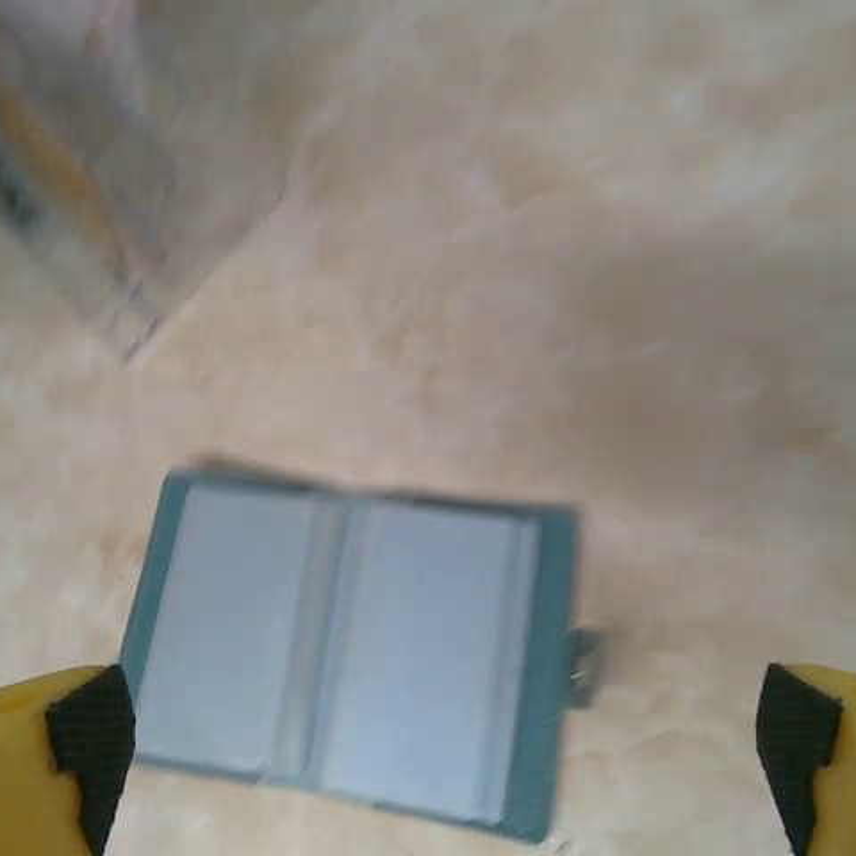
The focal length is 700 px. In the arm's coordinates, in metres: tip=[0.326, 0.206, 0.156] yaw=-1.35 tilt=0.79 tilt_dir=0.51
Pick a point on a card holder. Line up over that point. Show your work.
Card holder: pixel (345, 651)
Spot straight below the gripper: (565, 671)
Gap right in the picture ≈ -0.074 m
Gap up in the picture ≈ 0.006 m
Picture right, in the arm's axes = (cos(yaw), sin(yaw)) = (cos(-1.35), sin(-1.35)) = (0.219, -0.976)
Picture up, in the arm's axes = (-sin(yaw), cos(yaw)) = (0.976, 0.219)
Move = gap right × picture right + gap up × picture up = -0.074 × (0.219, -0.976) + 0.006 × (0.976, 0.219) = (-0.010, 0.074) m
Goal = tip + move = (0.326, 0.206) + (-0.010, 0.074) = (0.316, 0.280) m
Length of the move = √((-0.010)² + 0.074²) = 0.075 m
Lined up before the move (within 0.02 m)? 0.075 ≥ 0.02, so no
